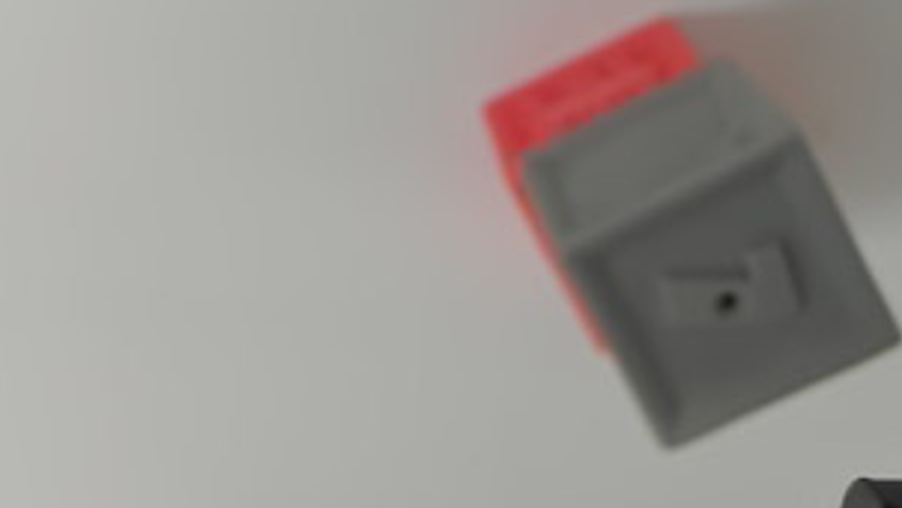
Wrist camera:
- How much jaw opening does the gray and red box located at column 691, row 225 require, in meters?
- Approx. 0.055 m
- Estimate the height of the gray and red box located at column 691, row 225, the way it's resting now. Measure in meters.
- Approx. 0.111 m
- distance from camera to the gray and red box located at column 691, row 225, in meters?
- Approx. 0.308 m
